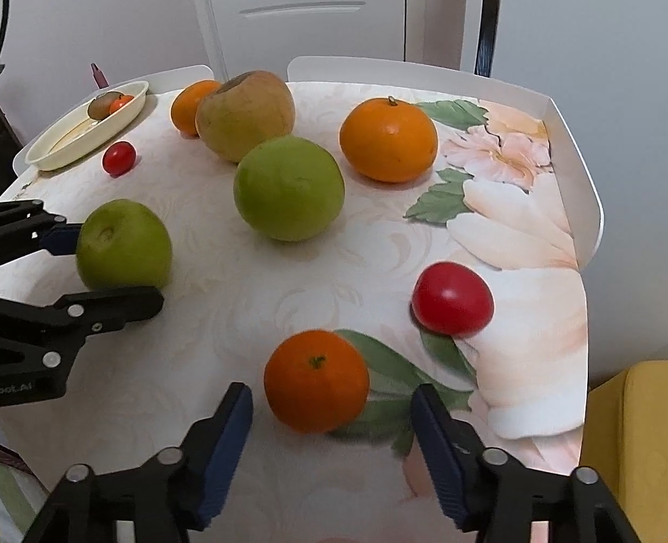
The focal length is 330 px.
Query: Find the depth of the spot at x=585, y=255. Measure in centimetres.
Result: 14.0 cm
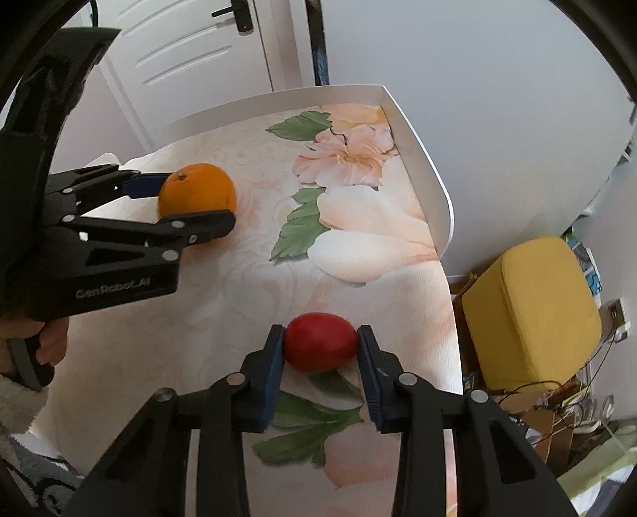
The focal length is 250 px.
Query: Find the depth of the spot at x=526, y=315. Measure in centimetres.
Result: 40.2 cm
